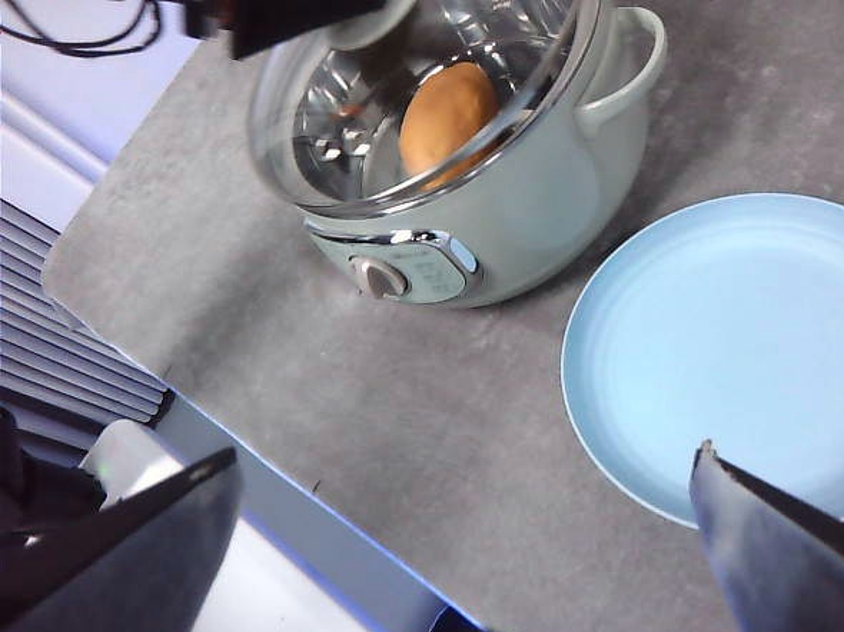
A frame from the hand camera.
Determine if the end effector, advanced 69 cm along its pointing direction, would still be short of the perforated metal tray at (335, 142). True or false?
False.

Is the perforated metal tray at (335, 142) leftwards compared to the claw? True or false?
True.

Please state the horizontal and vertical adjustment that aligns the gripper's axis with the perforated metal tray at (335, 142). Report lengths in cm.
9.7 cm to the left and 3.7 cm up.

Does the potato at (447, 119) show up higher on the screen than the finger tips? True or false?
True.

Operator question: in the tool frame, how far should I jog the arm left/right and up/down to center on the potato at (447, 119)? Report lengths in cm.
1.4 cm to the left and 5.5 cm up.

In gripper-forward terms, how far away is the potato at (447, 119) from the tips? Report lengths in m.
0.325 m.

